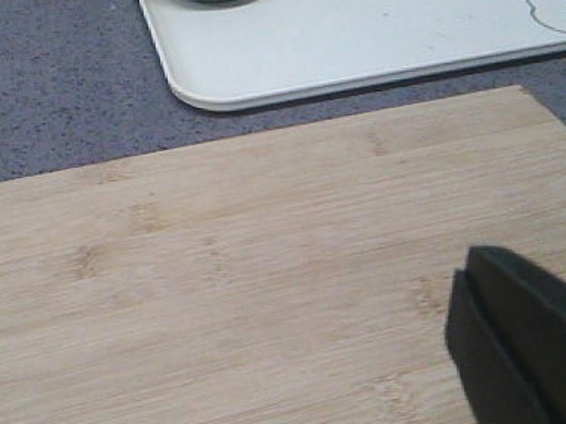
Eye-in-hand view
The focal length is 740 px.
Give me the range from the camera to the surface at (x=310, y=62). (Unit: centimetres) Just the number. 43.8
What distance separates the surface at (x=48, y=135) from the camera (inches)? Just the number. 15.2
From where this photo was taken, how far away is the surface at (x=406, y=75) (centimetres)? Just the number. 42.4
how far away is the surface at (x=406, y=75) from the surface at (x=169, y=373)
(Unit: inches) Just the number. 9.1
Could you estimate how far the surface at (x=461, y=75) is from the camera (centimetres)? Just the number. 44.3
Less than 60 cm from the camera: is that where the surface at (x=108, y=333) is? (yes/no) yes
